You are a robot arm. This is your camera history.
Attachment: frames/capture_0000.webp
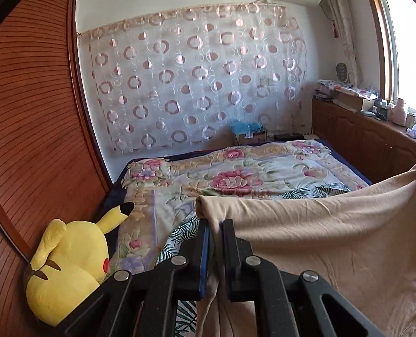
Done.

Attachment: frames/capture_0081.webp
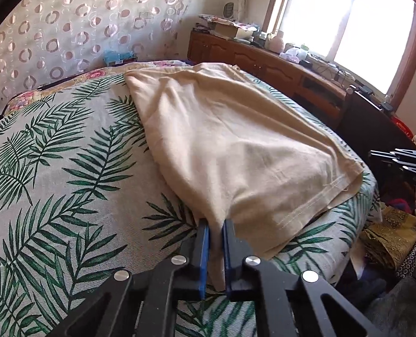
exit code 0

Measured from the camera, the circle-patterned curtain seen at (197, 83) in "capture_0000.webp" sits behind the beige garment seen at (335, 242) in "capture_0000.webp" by 153.2 cm.
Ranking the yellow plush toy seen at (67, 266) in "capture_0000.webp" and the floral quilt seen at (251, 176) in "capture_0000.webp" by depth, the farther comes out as the floral quilt.
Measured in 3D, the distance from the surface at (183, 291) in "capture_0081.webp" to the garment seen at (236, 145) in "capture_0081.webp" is 14.3 cm.
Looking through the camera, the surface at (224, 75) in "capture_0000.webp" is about 165.9 cm away.
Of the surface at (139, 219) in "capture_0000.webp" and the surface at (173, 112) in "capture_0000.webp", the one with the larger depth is the surface at (173, 112) in "capture_0000.webp".
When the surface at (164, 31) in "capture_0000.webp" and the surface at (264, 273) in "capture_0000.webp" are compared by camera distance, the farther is the surface at (164, 31) in "capture_0000.webp".
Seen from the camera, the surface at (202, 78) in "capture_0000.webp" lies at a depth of 165.1 cm.
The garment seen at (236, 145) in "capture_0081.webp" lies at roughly 18.0 cm from the camera.
